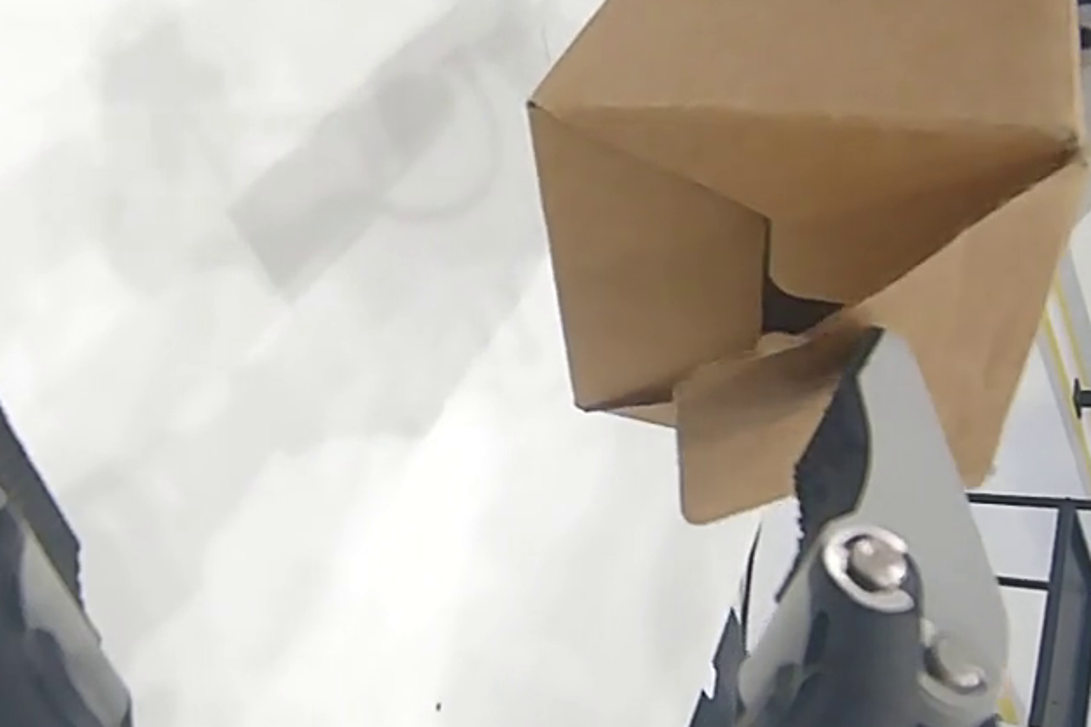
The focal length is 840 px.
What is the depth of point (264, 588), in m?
0.25
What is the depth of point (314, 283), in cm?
26.7
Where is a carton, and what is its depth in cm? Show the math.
Pixel: (807, 129)
Endpoints: (542, 202), (1082, 125)
Span in the image = sqrt((1082 - 542)^2 + (202 - 125)^2) = 545 px
Actual span: about 8.2 cm
Distance from the camera = focal length * actual span / span in the image = 840 * 8.2 / 545 = 12.6 cm
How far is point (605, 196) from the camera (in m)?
0.15
